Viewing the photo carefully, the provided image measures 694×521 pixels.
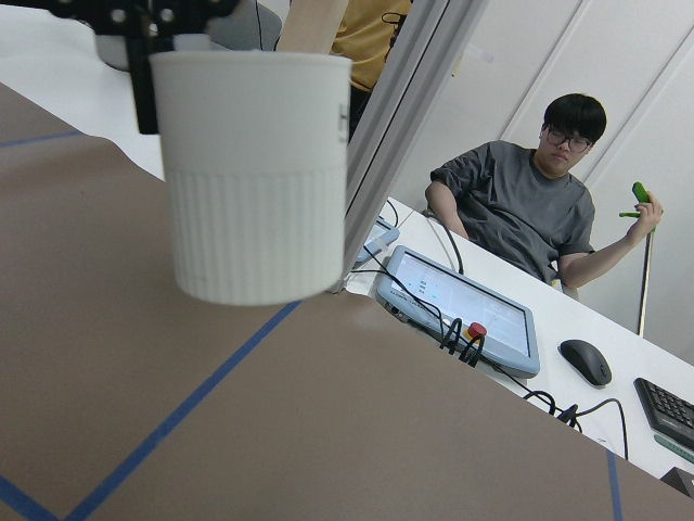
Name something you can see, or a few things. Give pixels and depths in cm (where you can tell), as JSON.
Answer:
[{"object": "cup", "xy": [255, 174]}, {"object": "seated person", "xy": [530, 207], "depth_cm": 168.7}]

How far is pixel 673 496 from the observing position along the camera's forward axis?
56.4 centimetres

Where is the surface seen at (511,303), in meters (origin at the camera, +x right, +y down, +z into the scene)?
(0.319, 0.087, 0.983)

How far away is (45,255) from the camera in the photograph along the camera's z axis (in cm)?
47.5

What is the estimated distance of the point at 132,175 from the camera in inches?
26.00

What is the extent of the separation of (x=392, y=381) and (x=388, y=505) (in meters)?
0.145

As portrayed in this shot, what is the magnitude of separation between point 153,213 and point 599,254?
1.423 meters

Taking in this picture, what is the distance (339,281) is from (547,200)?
1.314 meters

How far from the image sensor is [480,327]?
817 millimetres

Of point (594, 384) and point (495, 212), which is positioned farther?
point (495, 212)

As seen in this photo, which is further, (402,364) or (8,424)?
(402,364)

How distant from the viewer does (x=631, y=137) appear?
214.9 centimetres

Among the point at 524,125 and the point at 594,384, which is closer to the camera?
the point at 594,384

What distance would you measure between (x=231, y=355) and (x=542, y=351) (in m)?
0.682

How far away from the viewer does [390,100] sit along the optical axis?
50.9 cm

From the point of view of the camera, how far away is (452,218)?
1.620m

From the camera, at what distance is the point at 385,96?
51.0 centimetres

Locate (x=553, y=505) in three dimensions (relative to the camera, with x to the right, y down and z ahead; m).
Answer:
(0.196, 0.235, 0.477)
